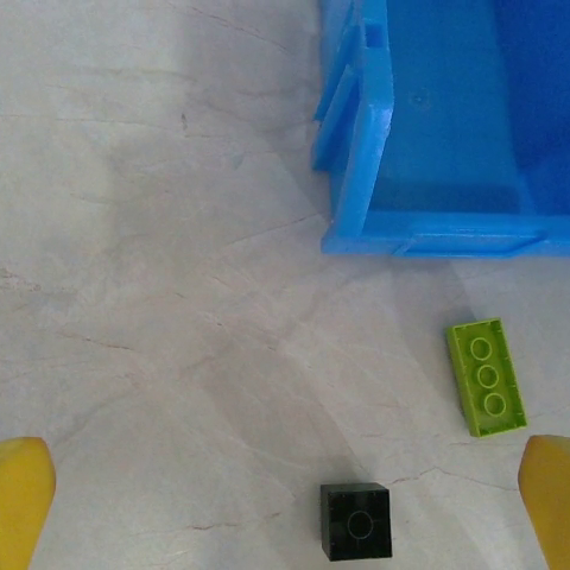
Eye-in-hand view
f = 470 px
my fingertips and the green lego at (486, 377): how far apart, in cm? approximately 21.3 centimetres
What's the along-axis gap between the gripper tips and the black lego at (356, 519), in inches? approximately 3.5 inches
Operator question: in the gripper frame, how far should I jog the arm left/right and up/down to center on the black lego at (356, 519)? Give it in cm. right 3.7 centimetres; down 13.3 centimetres
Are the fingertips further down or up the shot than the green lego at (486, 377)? down
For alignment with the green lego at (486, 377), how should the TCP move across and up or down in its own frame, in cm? right 11.8 centimetres; down 9.3 centimetres
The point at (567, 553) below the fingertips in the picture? yes
